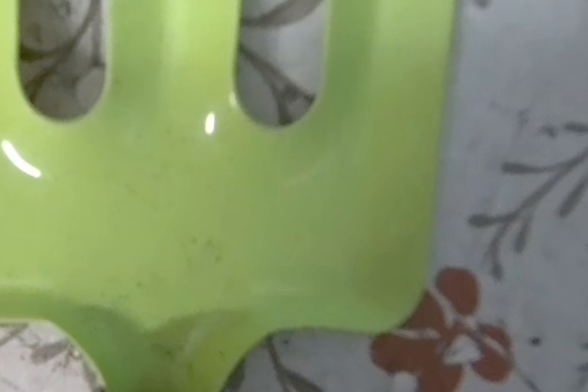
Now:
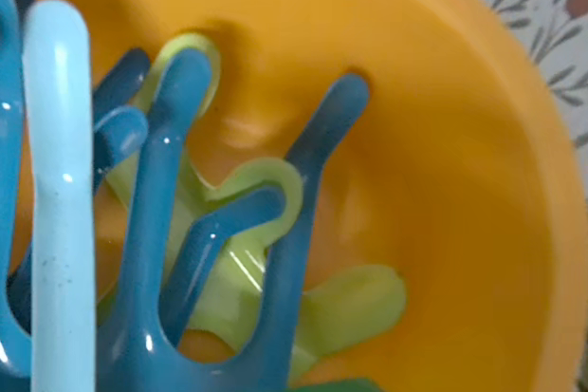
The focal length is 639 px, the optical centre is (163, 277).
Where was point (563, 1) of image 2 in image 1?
out of view
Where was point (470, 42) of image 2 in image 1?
out of view
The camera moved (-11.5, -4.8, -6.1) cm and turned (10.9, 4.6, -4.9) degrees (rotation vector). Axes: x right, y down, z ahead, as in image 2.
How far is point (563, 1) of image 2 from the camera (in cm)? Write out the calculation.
Same point in image 1: out of view, so can't triangulate
Estimated depth ~ 16.0 cm
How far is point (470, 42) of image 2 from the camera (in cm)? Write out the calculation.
Same point in image 1: out of view, so can't triangulate
Estimated depth ~ 9.5 cm
